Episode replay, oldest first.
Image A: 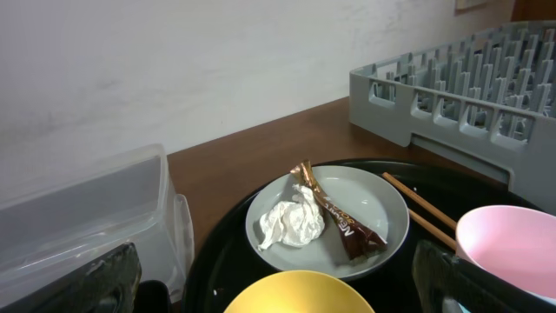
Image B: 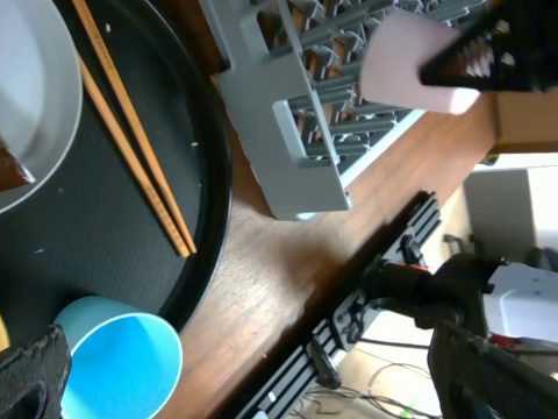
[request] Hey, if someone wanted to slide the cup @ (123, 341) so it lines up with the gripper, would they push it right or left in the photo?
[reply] right
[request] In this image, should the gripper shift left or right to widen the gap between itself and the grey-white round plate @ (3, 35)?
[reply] right
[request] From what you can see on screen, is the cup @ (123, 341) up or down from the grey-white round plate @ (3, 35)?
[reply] down
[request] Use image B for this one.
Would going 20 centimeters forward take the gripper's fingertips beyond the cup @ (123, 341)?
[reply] yes
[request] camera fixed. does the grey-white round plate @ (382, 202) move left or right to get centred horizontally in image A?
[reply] left
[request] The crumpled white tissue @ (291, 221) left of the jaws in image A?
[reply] no
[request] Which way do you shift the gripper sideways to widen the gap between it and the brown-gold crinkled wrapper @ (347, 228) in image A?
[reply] left
